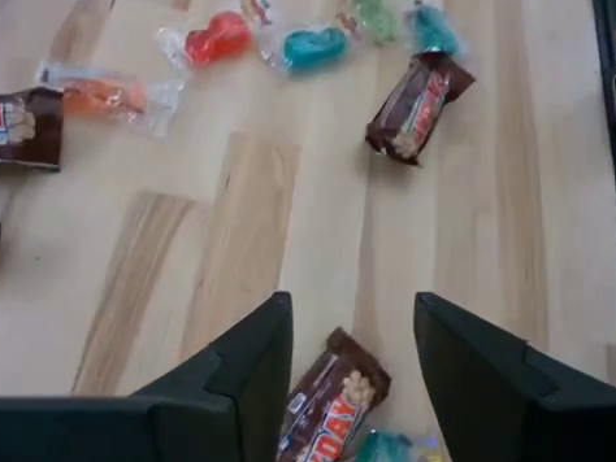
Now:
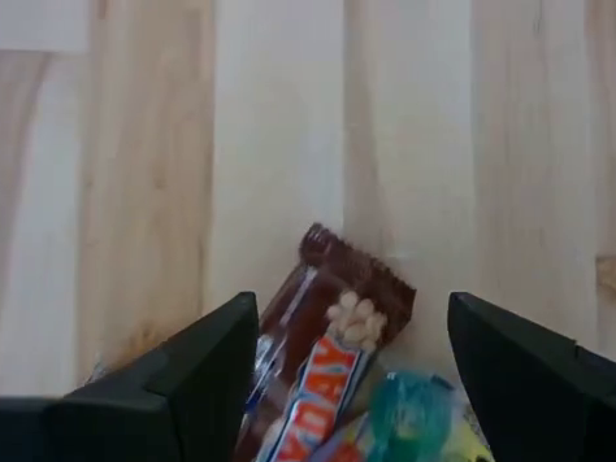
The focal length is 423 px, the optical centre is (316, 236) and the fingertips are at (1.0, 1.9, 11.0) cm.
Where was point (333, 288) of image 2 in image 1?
[347, 367]
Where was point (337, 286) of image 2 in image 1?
[349, 366]
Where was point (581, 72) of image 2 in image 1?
[494, 261]
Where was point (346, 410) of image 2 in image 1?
[344, 451]
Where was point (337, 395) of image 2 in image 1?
[343, 434]
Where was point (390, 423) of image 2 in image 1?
out of view
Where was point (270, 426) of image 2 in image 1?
[302, 448]
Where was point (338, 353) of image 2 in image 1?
[347, 407]
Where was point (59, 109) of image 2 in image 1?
[191, 234]
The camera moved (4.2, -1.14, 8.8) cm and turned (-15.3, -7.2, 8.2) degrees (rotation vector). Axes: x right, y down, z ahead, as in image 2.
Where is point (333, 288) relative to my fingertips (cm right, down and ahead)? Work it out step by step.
Same point in image 1: (347, 367)
Lens distortion: small
Corrected for the turn = (347, 367) rotated by (15.3, 7.2, -8.2) degrees = (409, 242)
Parallax in x = 409 − 333 = 76 px
Pixels from centre = 409 − 316 = 93 px
Depth = (focal length × move right − pixels from centre × move ahead) / parallax = (423 × 4.2 − 93 × 8.8) / 76 = (1776.6 − 818.4) / 76 = 958.2 / 76 = 12.6 cm
Right of the camera = (x − centre x) × depth / focal length = (333 − 316) × 12.6 / 423 = 0.5 cm
Down from the camera = (y − centre y) × depth / focal length = (288 − 236) × 12.6 / 423 = 1.5 cm
From the fingertips = (right, down, depth) − fingertips = (0.5, 1.5, 12.6) − (1.0, 1.9, 11.0) = (-0.5, -0.4, 1.6) cm
Between the fingers? no
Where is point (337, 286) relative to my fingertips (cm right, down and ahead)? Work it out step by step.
Same point in image 1: (349, 366)
Lens distortion: small
Corrected for the turn = (349, 366) rotated by (15.3, 7.2, -8.2) degrees = (411, 241)
Parallax in x = 411 − 337 = 74 px
Pixels from centre = 411 − 316 = 95 px
Depth = (focal length × move right − pixels from centre × move ahead) / parallax = (423 × 4.2 − 95 × 8.8) / 74 = (1776.6 − 836) / 74 = 940.6 / 74 = 12.7 cm
Right of the camera = (x − centre x) × depth / focal length = (337 − 316) × 12.7 / 423 = 0.6 cm
Down from the camera = (y − centre y) × depth / focal length = (286 − 236) × 12.7 / 423 = 1.5 cm
From the fingertips = (right, down, depth) − fingertips = (0.6, 1.5, 12.7) − (1.0, 1.9, 11.0) = (-0.4, -0.4, 1.7) cm
Between the fingers? no
